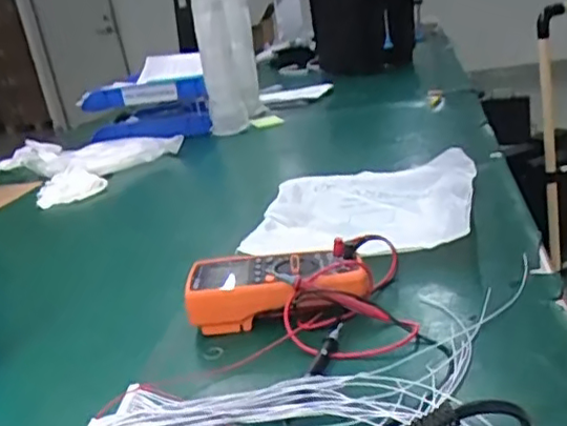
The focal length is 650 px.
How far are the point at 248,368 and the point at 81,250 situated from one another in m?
0.67

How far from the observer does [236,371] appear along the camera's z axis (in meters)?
0.60

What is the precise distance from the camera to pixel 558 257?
5.919 feet

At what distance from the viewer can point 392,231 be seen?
0.84 meters

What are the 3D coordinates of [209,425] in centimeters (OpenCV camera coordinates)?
(-5.8, 16.7, 51.1)

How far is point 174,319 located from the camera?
68.1cm

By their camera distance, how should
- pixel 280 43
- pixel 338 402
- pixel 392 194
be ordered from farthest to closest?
pixel 280 43 > pixel 392 194 > pixel 338 402

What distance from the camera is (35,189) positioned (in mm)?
1169

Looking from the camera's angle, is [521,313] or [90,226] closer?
[521,313]

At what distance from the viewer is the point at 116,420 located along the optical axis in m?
0.53

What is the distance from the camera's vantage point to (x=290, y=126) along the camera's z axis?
1.51 metres

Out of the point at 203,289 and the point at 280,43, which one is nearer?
the point at 203,289

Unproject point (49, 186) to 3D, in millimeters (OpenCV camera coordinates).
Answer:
(-414, -46, 1188)

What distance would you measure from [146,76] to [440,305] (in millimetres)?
1169

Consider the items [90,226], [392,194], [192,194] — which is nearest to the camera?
[392,194]

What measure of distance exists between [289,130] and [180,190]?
315mm

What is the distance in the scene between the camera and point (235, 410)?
0.52m

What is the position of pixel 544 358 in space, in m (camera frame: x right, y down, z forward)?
(0.212, 0.118, 0.512)

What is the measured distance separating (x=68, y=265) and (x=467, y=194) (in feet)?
2.40

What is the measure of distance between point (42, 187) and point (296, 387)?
806 millimetres

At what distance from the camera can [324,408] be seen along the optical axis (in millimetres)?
497

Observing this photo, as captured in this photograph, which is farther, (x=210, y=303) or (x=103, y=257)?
(x=103, y=257)

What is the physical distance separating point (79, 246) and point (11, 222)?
117mm
